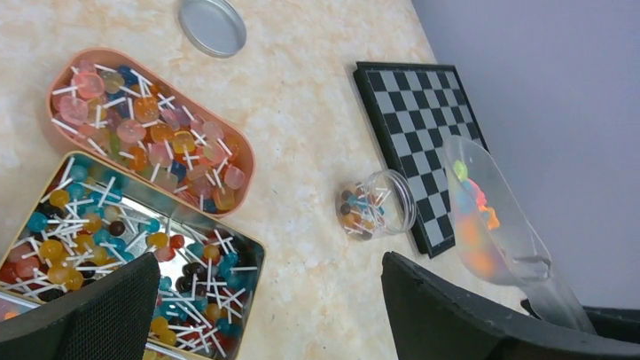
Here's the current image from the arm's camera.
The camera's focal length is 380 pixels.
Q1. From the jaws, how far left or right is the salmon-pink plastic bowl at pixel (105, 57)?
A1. Left 14.6 cm.

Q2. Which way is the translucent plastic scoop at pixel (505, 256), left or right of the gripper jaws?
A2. Right.

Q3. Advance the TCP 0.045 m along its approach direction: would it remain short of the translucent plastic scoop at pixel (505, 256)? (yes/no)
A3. Yes.

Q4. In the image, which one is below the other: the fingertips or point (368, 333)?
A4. Point (368, 333).

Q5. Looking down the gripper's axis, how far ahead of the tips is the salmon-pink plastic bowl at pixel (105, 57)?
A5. 24.1 cm.

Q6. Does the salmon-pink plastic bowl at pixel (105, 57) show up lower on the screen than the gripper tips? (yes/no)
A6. No.

